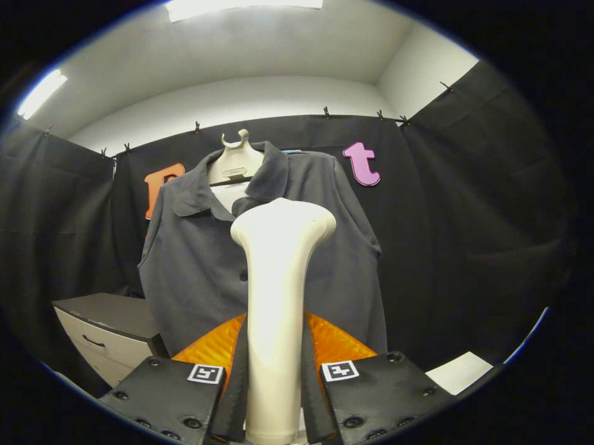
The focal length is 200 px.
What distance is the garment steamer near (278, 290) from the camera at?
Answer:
about 4.4 in
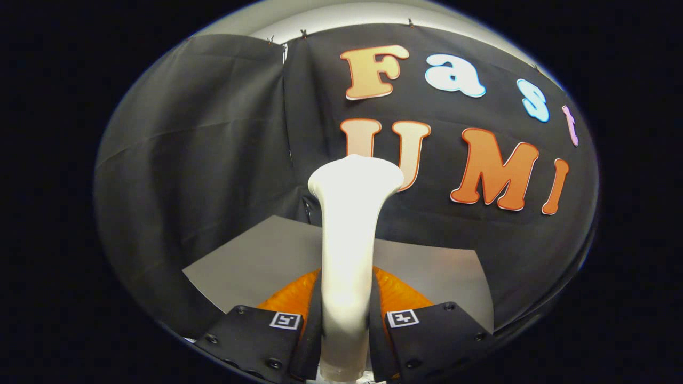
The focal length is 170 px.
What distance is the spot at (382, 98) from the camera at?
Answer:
about 21.8 in
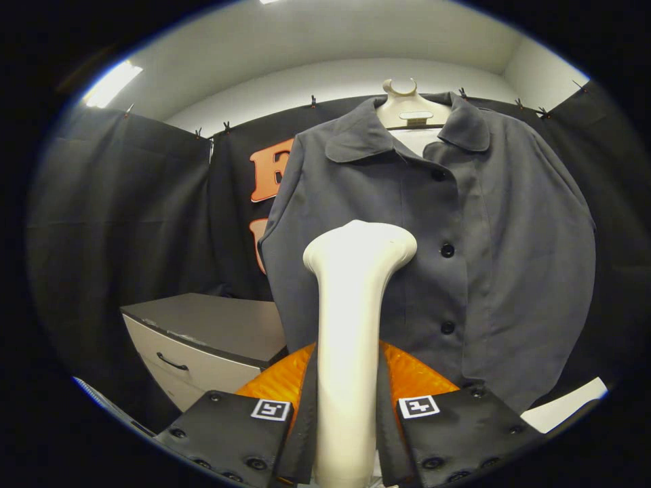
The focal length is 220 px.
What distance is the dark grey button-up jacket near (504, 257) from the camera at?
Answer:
about 7.3 in
